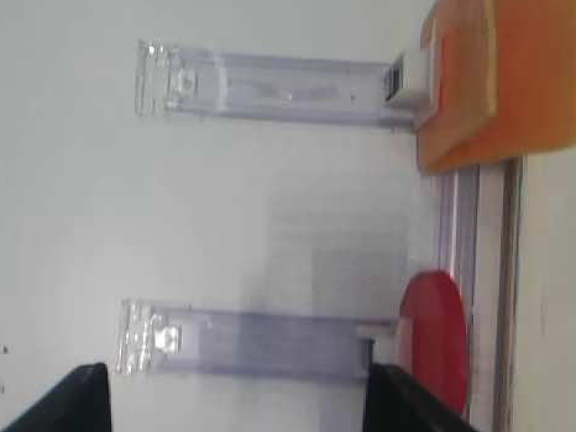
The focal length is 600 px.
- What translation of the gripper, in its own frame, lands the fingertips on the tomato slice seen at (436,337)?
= 8.8 centimeters right / 6.1 centimeters down / 12.6 centimeters forward
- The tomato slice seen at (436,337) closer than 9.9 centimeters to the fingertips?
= no
